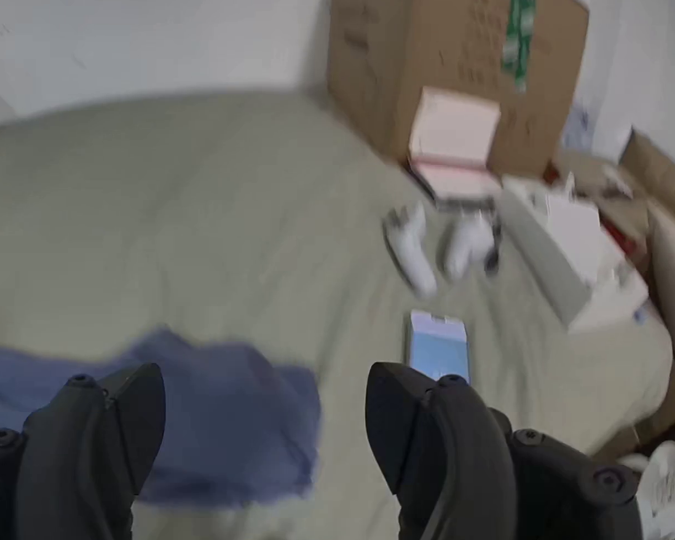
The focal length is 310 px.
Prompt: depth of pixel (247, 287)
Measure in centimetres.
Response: 34.7 centimetres

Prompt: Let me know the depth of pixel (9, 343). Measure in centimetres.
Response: 20.7 centimetres

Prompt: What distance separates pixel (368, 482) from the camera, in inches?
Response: 9.0 inches

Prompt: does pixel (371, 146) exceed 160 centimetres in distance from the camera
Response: no

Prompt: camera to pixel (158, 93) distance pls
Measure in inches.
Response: 33.9 inches

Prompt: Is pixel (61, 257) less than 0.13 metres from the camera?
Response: no

